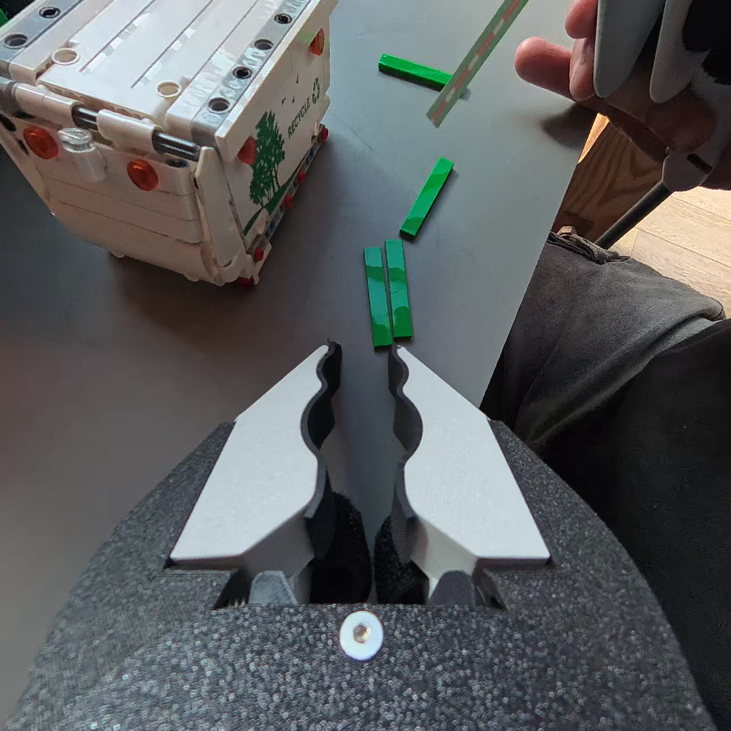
Of the spot at (455, 294) and the thin green-and-red strip at (489, 43), the more remote from the camera is the spot at (455, 294).
The distance between the camera and the spot at (400, 314) comes out to 158 mm.
The camera is separated from the spot at (662, 291) by 325 mm.
